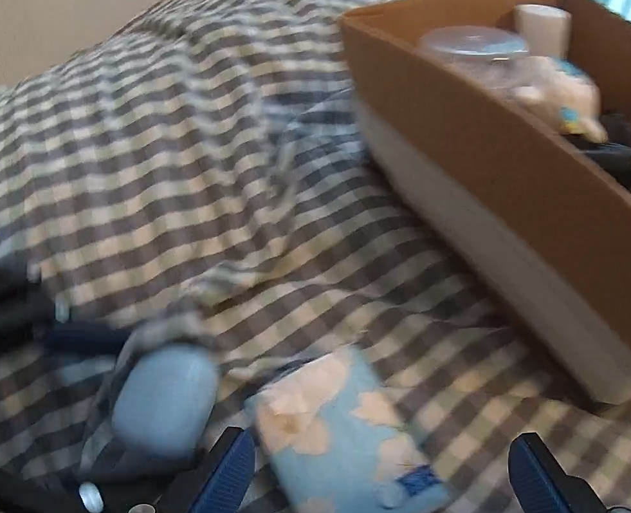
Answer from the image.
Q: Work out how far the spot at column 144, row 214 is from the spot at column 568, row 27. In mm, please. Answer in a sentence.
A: From the spot at column 144, row 214 to the spot at column 568, row 27 it is 316 mm.
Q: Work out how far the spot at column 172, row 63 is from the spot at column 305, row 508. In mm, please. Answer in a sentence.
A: From the spot at column 172, row 63 to the spot at column 305, row 508 it is 266 mm.
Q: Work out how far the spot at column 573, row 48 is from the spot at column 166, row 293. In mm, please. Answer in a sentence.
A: From the spot at column 573, row 48 to the spot at column 166, row 293 it is 325 mm.
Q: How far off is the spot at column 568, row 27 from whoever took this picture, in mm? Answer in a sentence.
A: Along the camera's viewing axis, the spot at column 568, row 27 is 221 mm out.
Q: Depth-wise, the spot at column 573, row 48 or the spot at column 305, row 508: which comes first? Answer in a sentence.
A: Of the spot at column 573, row 48 and the spot at column 305, row 508, the lower depth value goes to the spot at column 305, row 508.
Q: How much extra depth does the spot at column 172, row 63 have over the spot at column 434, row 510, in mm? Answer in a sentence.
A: Depth-wise, the spot at column 172, row 63 exceeds the spot at column 434, row 510 by 122 mm.
